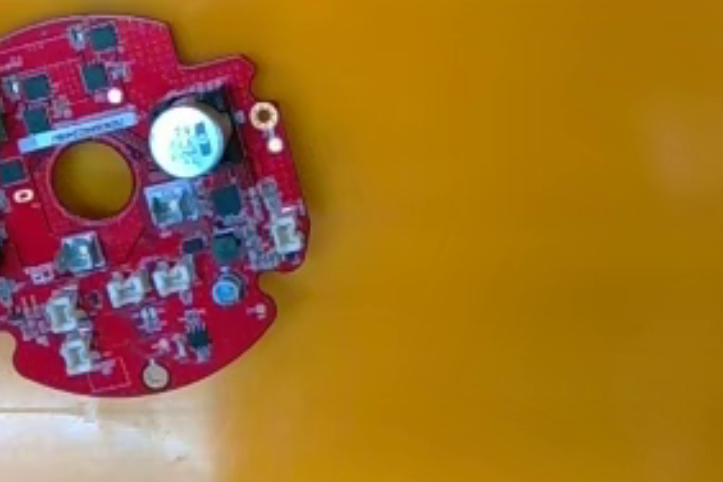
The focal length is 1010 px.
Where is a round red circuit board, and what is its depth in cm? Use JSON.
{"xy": [98, 203], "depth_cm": 23.4}
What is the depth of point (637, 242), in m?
0.25
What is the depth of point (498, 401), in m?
0.27
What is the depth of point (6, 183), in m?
0.23
